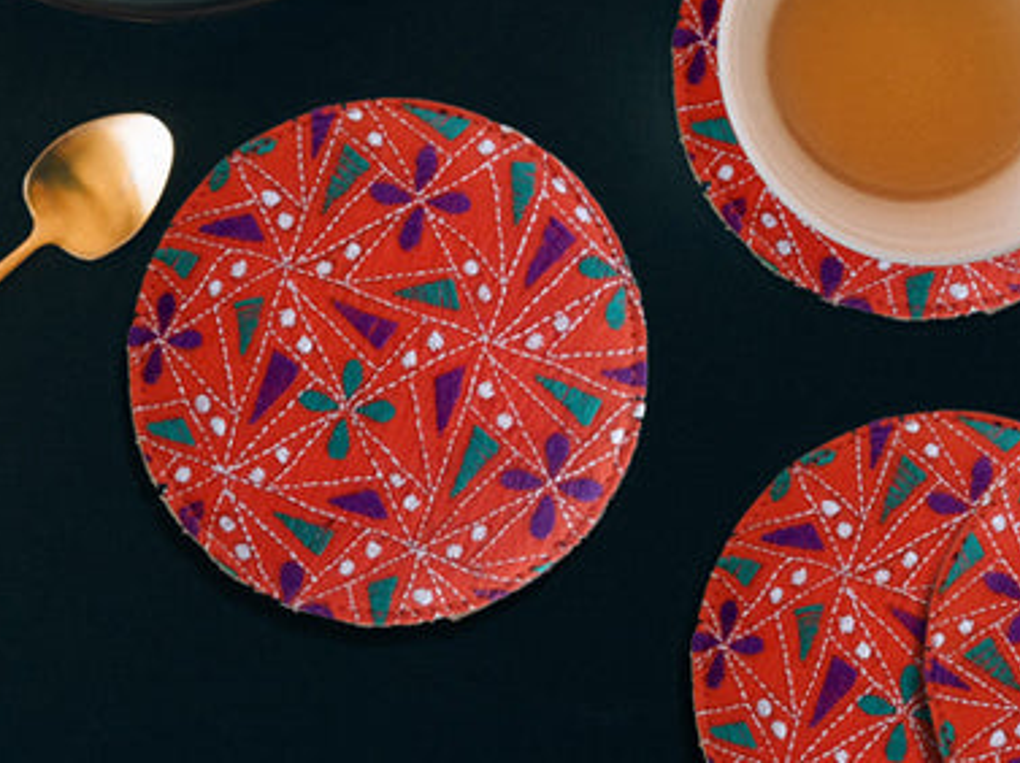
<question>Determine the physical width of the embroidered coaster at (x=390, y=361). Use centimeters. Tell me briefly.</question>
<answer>The embroidered coaster at (x=390, y=361) has a width of 10.4 cm.</answer>
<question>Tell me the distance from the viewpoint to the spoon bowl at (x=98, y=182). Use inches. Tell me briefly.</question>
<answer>The depth of the spoon bowl at (x=98, y=182) is 17.4 in.</answer>
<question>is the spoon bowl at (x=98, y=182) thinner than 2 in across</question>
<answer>Yes</answer>
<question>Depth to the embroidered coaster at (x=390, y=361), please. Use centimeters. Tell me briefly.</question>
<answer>Along the camera's viewing axis, the embroidered coaster at (x=390, y=361) is 45.1 cm out.</answer>
